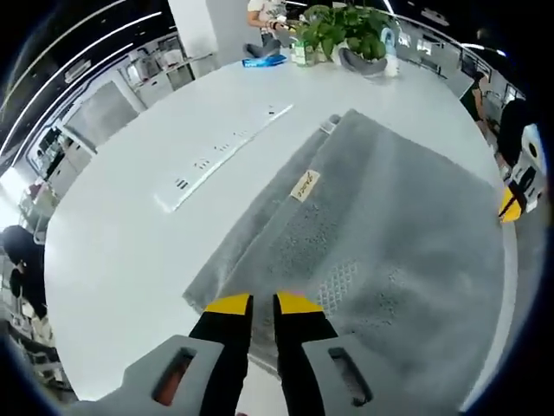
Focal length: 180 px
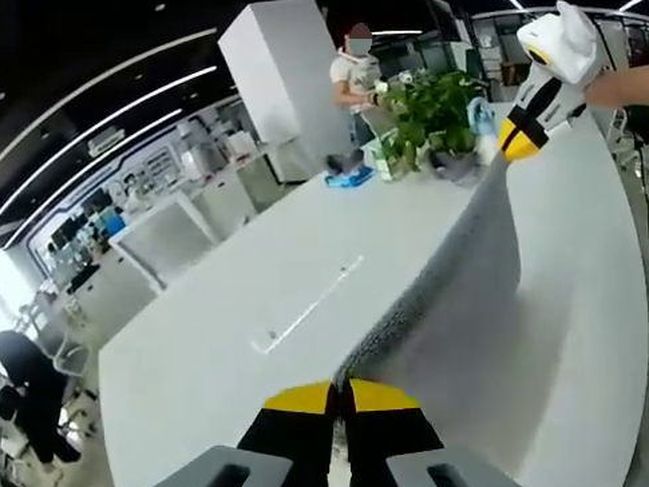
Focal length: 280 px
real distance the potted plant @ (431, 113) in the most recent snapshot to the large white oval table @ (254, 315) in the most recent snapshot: 0.684m
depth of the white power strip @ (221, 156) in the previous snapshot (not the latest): 0.252m
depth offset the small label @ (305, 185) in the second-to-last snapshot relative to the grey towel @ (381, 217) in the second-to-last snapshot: 0.036m
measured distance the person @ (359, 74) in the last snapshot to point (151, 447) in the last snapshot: 1.823m
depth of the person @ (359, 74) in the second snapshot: 1.444m
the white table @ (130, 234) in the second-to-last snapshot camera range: 0.200m
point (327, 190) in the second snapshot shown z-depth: 1.038m
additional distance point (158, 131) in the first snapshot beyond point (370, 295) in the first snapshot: 0.240m
